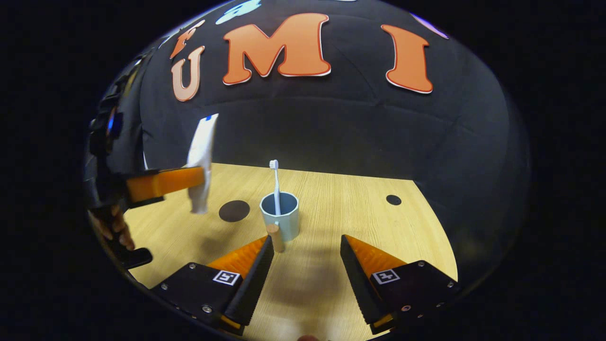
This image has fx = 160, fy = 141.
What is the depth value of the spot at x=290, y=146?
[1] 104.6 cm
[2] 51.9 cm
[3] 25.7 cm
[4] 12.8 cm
2

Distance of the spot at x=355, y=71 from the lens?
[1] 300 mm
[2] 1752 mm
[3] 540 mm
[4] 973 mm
1

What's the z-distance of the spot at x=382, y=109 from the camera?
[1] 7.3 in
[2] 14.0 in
2

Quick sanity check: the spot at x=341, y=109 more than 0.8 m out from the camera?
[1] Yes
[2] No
2

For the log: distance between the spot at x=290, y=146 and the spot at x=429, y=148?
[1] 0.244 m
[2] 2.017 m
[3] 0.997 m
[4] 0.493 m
4

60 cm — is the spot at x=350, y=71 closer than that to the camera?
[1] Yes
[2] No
1

